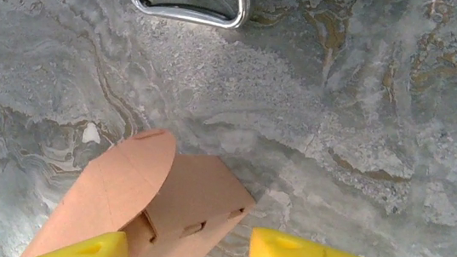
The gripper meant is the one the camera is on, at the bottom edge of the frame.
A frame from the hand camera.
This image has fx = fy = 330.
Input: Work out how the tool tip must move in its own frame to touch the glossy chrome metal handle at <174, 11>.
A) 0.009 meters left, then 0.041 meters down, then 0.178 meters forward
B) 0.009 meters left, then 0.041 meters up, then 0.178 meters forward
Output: B)
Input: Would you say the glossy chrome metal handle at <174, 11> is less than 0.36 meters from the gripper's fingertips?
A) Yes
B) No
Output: A)
